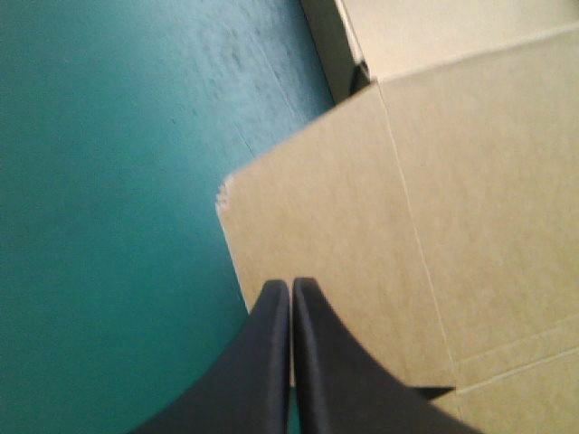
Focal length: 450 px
The depth of pixel column 438, row 164 is 19cm.
The depth of pixel column 100, row 308 is 30cm.
The depth of pixel column 212, row 55 is 34cm.
The depth of pixel column 59, row 332 is 30cm.
The depth of pixel column 14, row 172 is 32cm.
The depth of pixel column 240, row 79 is 34cm.
From the lens, pixel column 156, row 209 is about 31cm away.
